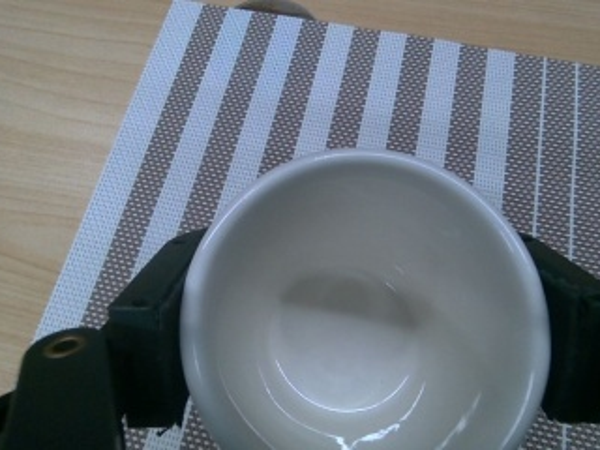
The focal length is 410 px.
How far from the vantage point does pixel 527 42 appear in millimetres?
170

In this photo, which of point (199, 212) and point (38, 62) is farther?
point (38, 62)

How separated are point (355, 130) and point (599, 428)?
0.397 ft

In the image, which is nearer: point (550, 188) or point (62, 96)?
point (550, 188)

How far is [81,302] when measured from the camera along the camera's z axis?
14.5cm

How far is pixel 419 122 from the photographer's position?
0.160 m

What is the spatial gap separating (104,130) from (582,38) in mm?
204

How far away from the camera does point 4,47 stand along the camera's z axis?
18.3 centimetres

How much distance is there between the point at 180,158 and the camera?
16.1 cm

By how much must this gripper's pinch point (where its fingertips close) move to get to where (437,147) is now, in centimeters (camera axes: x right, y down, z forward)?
(4.1, -3.7, 4.4)

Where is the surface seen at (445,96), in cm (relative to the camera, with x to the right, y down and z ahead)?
(5.9, -5.2, 16.3)

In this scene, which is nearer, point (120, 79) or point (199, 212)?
point (199, 212)

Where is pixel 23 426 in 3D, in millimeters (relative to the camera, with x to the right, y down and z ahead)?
(-33, 24, 49)

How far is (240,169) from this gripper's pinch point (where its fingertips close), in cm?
6.4

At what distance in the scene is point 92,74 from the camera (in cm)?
17.6

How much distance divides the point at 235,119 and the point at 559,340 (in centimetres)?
13.5

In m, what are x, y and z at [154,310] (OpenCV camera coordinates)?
(-0.023, 0.014, 0.065)

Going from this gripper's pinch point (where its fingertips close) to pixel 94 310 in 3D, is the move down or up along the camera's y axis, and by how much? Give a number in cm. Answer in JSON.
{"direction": "down", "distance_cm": 2.3}

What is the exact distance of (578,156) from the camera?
15.2cm

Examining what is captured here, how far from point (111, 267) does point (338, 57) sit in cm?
12.3

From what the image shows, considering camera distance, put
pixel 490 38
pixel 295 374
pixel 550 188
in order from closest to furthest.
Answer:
1. pixel 295 374
2. pixel 550 188
3. pixel 490 38

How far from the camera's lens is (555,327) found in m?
0.070

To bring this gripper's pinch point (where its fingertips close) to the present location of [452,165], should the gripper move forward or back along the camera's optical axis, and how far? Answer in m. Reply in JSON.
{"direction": "forward", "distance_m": 0.042}

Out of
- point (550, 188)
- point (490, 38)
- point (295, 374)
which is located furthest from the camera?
point (490, 38)

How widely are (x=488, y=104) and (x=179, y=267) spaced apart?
0.141 m

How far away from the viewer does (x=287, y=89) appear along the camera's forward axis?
16.8 centimetres
